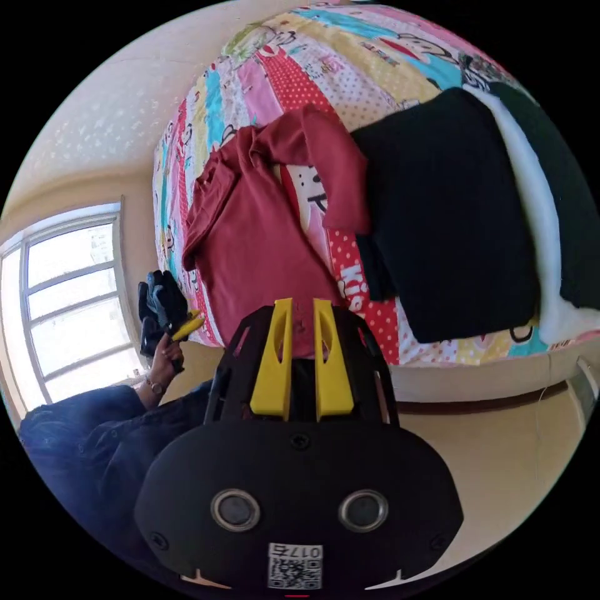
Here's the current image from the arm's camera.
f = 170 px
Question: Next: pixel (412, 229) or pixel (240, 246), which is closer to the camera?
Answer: pixel (412, 229)

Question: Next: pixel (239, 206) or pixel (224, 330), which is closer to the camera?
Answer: pixel (239, 206)

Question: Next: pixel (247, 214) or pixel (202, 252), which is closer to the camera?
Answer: pixel (247, 214)

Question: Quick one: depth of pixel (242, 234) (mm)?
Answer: 355

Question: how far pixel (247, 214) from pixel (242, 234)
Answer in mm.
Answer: 45

